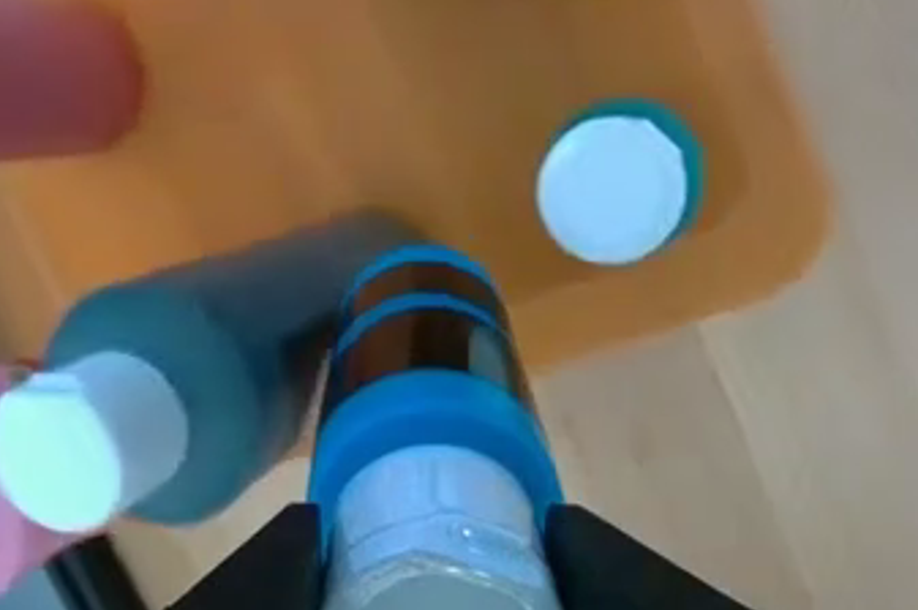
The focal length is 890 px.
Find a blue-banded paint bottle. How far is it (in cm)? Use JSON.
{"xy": [437, 488], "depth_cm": 9.8}
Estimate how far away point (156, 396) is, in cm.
15.4
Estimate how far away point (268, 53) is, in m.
0.281
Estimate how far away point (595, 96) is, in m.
0.252
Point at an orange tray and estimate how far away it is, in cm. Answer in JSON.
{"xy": [371, 83], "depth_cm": 27.2}
